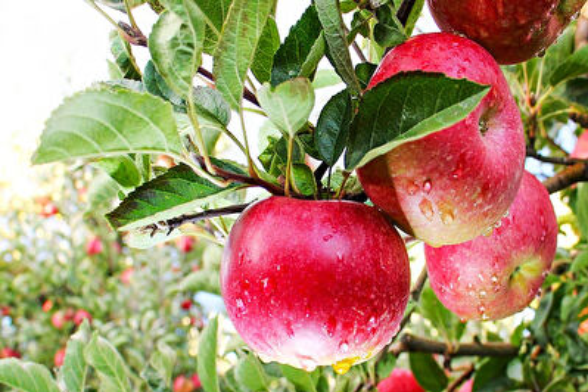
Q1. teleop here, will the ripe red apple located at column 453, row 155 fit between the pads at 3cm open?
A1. no

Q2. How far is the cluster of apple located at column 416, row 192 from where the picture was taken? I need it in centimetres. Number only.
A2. 42.7

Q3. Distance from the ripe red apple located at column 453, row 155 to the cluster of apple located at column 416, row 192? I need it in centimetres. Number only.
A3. 2.2

